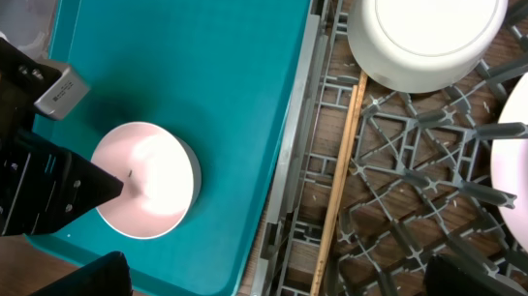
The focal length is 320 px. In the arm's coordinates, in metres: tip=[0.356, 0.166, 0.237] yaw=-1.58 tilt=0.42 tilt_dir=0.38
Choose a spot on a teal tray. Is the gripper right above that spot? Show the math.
Teal tray: at (180, 48)
Going straight down, the gripper lands at: (317, 181)
Error right in the image ≈ -0.156 m
Error up in the image ≈ 0.146 m
Image right, in the arm's axes = (cos(yaw), sin(yaw)) = (cos(-1.58), sin(-1.58)) = (-0.009, -1.000)
Image up, in the arm's axes = (-sin(yaw), cos(yaw)) = (1.000, -0.009)
Move = error right * image right + error up * image up = -0.156 * (-0.009, -1.000) + 0.146 * (1.000, -0.009) = (0.147, 0.155) m
Target = tip + move = (0.356, 0.166) + (0.147, 0.155) = (0.503, 0.321) m
Length of the move = sqrt(0.147^2 + 0.155^2) = 0.214 m
Lined up (within 0.02 m)? 0.214 >= 0.02, so no
